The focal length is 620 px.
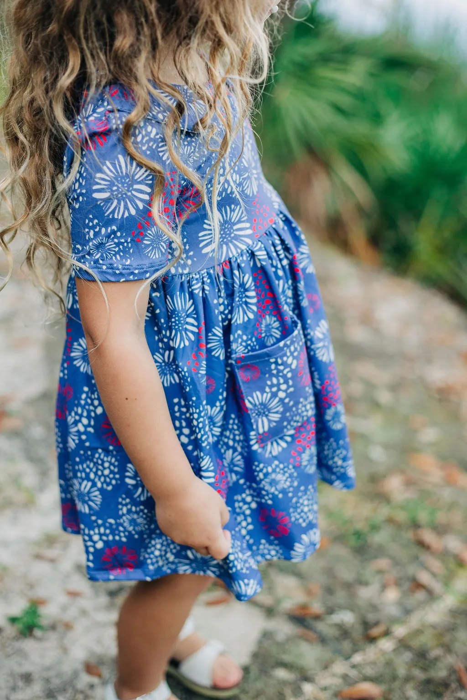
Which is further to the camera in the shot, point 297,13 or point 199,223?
point 297,13

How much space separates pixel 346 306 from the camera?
4051 mm

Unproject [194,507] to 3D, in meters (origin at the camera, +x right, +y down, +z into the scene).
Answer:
(-0.07, 0.28, 1.09)

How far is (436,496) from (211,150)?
196 cm

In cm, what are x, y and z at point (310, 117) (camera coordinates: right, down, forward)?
(59, -177, 471)

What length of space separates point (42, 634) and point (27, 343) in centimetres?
158

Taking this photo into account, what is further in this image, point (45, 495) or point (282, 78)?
point (282, 78)

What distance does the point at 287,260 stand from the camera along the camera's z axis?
1.31m

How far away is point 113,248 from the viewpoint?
101 cm

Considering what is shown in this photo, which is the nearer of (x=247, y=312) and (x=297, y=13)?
(x=247, y=312)

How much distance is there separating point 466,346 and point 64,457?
10.3ft

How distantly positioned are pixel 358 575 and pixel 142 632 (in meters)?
1.00

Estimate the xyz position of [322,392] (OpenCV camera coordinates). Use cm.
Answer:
(20, 10, 141)

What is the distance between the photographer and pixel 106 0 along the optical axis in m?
0.96

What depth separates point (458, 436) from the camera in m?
2.99

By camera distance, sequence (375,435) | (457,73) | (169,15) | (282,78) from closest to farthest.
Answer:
(169,15) → (375,435) → (282,78) → (457,73)

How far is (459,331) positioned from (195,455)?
334 cm

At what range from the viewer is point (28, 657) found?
1.67 metres

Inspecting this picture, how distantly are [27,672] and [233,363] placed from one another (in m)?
1.07

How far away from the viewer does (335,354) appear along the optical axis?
3.50m

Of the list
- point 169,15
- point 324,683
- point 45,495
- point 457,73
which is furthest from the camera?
point 457,73

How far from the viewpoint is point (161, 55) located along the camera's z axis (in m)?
1.00

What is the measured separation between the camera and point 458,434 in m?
3.00
